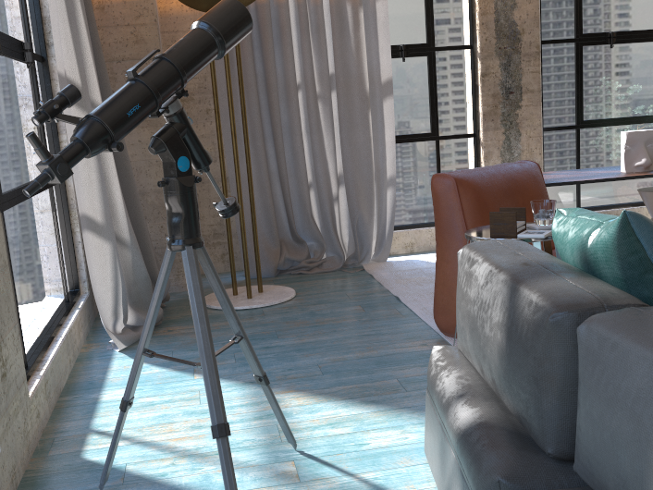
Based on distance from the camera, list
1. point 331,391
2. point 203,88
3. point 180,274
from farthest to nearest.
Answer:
point 203,88 → point 180,274 → point 331,391

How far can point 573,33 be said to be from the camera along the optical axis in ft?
19.8

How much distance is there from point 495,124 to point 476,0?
2.85ft

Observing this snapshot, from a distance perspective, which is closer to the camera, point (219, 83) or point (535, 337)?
point (535, 337)

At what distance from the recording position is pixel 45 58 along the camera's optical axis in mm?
4344

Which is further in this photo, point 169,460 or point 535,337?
point 169,460

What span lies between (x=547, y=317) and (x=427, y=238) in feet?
14.5

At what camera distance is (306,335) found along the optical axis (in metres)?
4.02

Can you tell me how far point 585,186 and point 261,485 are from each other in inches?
179

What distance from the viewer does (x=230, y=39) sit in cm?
228

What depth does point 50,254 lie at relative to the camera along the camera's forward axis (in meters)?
3.94

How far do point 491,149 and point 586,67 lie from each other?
959mm

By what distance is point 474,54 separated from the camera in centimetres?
591

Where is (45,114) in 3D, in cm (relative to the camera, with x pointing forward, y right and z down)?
(201, -68, -31)

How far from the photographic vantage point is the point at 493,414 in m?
1.87

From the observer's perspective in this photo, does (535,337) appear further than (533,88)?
No

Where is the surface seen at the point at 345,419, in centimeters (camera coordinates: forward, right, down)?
(289, 7, 62)

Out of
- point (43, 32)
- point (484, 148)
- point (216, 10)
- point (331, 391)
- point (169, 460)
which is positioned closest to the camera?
point (216, 10)

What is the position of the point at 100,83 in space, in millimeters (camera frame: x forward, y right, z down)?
(4343, -1179, -840)

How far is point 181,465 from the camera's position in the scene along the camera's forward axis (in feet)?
8.55

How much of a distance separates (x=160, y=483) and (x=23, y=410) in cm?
59

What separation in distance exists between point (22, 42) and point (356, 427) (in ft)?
7.76

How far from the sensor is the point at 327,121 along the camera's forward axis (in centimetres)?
552
